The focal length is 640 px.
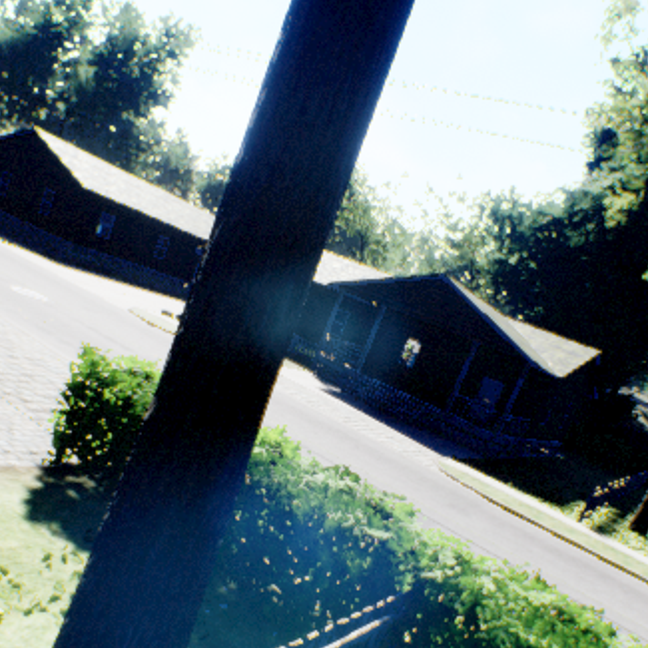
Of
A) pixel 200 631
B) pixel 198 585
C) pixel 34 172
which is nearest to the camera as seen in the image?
pixel 198 585

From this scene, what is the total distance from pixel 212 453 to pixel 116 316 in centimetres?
2363

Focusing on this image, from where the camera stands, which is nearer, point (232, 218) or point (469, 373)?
point (232, 218)

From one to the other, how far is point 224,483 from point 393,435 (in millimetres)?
20346

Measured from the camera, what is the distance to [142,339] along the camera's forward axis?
22.5 metres

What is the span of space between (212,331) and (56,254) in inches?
1604

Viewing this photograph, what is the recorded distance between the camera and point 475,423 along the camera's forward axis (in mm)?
29888

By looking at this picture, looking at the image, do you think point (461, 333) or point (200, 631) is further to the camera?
point (461, 333)

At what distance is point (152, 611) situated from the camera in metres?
3.38

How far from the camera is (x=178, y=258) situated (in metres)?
48.5

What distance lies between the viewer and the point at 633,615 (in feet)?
41.8

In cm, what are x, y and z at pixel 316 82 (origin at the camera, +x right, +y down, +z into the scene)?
(-4, -112, 324)

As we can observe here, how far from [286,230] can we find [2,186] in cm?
4989

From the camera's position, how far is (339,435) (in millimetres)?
19406

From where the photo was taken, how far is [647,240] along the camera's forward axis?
4703cm

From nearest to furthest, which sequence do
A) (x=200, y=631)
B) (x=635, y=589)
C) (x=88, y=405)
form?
(x=200, y=631), (x=88, y=405), (x=635, y=589)

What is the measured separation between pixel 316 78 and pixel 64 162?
1628 inches

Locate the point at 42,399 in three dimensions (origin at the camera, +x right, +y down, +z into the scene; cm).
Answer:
(-519, 145, 1172)

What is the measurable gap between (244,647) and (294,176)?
5.14 m

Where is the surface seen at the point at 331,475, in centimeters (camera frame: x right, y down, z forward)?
(10, 188, 762)

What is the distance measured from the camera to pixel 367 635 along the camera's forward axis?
5.43 meters

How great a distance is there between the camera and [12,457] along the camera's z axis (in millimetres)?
8793

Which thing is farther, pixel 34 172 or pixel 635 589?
pixel 34 172
